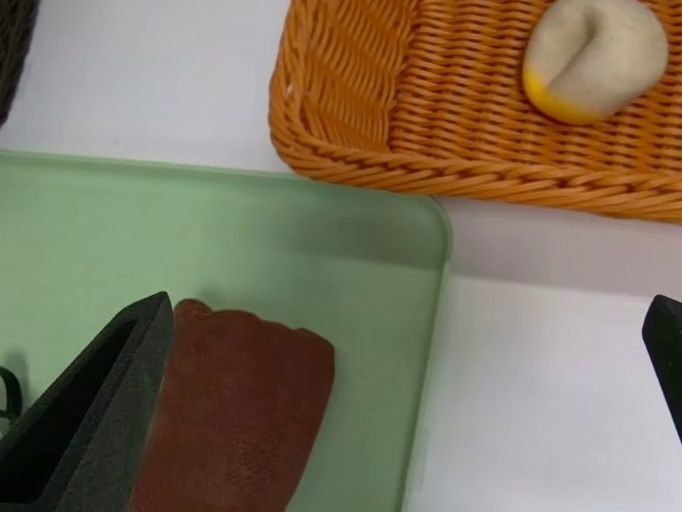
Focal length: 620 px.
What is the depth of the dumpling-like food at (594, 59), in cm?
28.4
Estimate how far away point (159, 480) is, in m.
0.271
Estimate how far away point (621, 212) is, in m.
0.239
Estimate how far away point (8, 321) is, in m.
0.383
